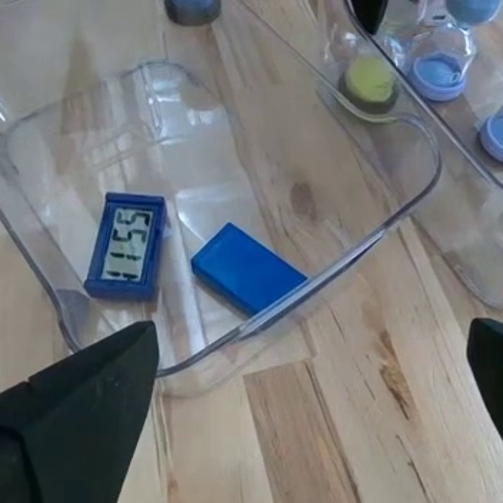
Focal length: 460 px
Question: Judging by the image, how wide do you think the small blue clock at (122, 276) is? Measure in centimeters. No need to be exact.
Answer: roughly 4 centimeters

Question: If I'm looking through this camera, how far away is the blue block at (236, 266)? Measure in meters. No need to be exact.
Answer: roughly 0.26 meters

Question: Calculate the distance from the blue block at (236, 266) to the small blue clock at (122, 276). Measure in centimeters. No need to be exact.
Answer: roughly 6 centimeters

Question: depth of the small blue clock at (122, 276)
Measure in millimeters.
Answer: roughly 253 millimeters

